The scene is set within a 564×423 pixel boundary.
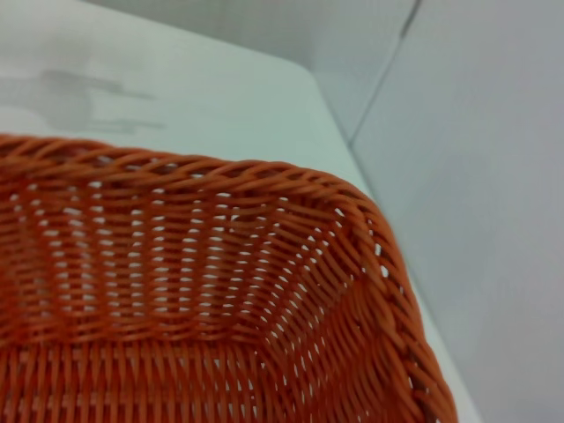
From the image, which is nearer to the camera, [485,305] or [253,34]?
[485,305]

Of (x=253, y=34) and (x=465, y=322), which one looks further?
(x=253, y=34)

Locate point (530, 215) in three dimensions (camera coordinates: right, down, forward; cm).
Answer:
(14.6, 0.2, 32.3)

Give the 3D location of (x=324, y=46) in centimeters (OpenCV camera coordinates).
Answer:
(4.7, -21.2, 68.1)

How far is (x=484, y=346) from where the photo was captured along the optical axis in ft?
1.144

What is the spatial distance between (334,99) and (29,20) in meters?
0.337

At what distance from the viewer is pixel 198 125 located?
1.654 feet

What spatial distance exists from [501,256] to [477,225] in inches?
1.24

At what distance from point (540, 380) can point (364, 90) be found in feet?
1.143

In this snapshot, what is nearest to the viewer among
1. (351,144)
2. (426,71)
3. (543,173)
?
(543,173)

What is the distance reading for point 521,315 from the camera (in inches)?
12.66

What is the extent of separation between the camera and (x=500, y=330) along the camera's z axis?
0.336 m

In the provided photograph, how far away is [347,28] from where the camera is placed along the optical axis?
2.014ft

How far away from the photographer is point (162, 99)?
521 millimetres

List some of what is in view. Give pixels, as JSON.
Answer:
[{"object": "basket", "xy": [220, 300]}]

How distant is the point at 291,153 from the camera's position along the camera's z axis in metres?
0.524

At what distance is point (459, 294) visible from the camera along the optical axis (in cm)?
37.7

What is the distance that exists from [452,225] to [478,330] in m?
0.078
